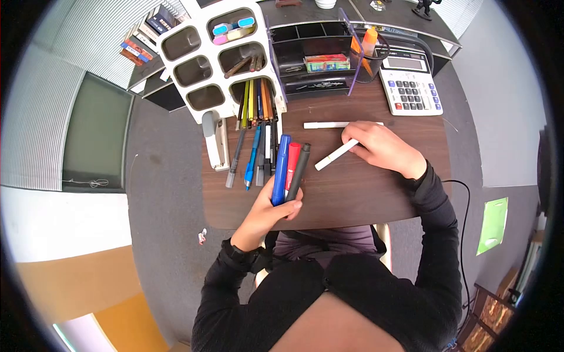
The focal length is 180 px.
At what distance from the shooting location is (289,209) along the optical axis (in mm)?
267

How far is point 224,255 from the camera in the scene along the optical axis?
1.039ft

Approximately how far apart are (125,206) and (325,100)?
2198 mm

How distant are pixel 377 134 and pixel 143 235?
2066 millimetres

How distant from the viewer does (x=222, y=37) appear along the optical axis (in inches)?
8.44

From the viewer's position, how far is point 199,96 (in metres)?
0.38

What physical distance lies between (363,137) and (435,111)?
0.790 feet

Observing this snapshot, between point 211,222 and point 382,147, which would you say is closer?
point 382,147

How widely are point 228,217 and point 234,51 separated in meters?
0.36

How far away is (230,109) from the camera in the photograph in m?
0.37

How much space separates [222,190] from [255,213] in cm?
12.7

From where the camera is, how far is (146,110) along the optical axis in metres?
1.51

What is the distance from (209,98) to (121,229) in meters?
2.21

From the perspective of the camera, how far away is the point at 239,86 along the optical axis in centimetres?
32.6

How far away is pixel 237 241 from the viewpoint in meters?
0.31

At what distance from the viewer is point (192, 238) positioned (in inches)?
48.97

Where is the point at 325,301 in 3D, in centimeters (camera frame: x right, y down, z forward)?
(6.3, 16.2, 17.6)

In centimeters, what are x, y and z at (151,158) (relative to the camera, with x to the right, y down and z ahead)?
(-117.5, -12.3, 140.9)

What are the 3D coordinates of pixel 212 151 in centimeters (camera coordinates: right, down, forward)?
(-12.7, -4.1, 34.9)
